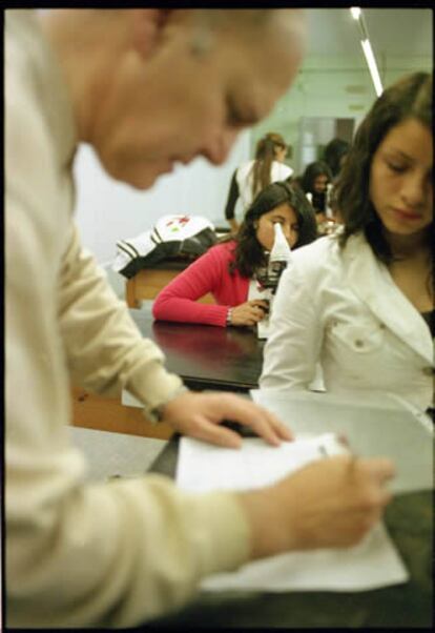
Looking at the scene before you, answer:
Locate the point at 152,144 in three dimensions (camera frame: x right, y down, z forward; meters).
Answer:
(-0.05, -0.14, 0.43)

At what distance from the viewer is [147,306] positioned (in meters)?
1.54

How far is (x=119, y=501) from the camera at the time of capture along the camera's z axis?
1.27 feet

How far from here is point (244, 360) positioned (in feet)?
4.04

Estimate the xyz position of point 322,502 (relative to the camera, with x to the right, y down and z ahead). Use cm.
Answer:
(8, 14, 42)

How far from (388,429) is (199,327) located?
97 centimetres

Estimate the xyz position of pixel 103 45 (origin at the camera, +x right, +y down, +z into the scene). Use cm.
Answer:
(-8, -20, 40)

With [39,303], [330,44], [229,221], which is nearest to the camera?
[39,303]

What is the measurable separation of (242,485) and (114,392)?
0.25m

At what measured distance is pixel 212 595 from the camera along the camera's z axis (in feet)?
1.37

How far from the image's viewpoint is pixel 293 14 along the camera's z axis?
44cm

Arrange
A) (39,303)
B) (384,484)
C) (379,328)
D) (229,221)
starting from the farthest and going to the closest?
1. (229,221)
2. (379,328)
3. (384,484)
4. (39,303)

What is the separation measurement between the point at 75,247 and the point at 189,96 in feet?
0.79

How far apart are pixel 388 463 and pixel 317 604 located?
0.12m

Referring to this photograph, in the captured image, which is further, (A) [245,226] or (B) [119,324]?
(A) [245,226]

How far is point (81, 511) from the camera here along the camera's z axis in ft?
1.20

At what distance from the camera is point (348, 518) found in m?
0.42

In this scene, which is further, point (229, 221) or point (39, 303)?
point (229, 221)

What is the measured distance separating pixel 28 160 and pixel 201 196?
0.38 m

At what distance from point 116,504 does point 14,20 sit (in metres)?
0.36

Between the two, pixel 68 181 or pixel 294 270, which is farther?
pixel 294 270

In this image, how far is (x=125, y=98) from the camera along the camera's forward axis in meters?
0.41

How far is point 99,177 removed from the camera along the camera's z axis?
1.59 feet
